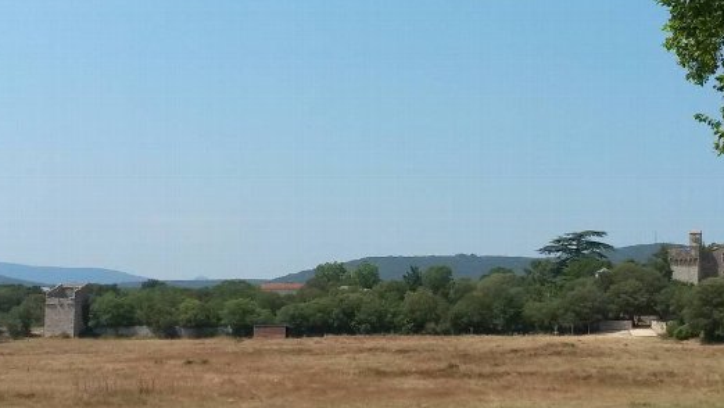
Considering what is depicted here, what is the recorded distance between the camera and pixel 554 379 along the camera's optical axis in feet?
228

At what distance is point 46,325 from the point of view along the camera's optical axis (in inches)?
1339

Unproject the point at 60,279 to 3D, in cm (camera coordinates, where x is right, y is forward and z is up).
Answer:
(-596, 2159, -152)

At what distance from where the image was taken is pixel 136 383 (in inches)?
2136

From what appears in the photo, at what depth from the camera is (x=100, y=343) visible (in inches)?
2941

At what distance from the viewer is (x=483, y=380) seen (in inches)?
2738

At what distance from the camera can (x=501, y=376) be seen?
236 feet

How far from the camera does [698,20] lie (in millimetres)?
17332

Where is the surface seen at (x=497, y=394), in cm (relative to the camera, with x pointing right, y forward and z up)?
(785, 6110, -1106)

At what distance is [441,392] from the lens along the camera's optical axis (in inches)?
2480

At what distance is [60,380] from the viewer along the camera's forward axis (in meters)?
42.2
